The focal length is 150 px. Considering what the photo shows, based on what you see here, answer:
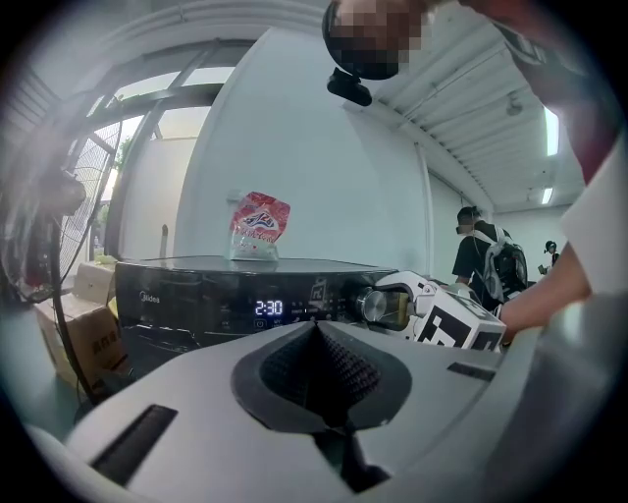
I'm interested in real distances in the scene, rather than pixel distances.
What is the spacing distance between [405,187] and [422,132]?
1.08 metres

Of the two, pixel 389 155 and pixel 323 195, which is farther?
pixel 389 155

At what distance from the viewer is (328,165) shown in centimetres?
110.9

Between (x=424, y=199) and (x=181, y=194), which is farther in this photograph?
(x=424, y=199)

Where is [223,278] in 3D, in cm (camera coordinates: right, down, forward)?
(-13.2, 4.4, 19.8)

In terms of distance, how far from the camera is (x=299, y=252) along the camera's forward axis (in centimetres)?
103.8

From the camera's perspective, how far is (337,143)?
3.737 ft

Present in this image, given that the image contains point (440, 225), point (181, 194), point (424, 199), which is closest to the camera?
point (181, 194)

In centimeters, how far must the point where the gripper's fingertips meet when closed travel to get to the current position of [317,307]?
13.4

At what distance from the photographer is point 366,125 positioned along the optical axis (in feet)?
4.13

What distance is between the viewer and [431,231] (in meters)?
1.50

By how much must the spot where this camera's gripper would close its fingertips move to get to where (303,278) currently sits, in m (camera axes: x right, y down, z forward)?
(-0.021, -0.006, 0.124)

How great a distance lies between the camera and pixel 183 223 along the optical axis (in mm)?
798

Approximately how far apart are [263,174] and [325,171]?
0.48m

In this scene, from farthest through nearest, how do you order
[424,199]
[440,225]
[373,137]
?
[440,225] > [424,199] > [373,137]

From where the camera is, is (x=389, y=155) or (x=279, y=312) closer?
(x=279, y=312)

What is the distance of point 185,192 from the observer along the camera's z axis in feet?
2.61

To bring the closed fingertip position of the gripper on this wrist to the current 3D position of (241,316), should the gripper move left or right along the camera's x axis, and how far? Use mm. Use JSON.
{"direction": "left", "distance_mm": 115}

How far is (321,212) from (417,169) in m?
1.53

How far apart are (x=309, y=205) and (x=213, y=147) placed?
2.815 ft

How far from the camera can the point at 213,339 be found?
0.607 ft

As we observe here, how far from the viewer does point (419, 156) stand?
1.54 meters

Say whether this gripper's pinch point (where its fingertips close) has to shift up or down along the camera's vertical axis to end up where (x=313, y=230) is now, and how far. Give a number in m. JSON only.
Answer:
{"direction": "up", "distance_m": 0.191}

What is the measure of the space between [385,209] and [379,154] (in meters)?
0.60

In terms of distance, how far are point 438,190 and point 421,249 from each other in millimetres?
1318

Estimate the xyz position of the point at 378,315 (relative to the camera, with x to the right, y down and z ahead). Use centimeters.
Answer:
(12.8, 12.9, 25.7)

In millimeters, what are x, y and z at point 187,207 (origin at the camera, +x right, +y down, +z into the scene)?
(-836, -279, 806)
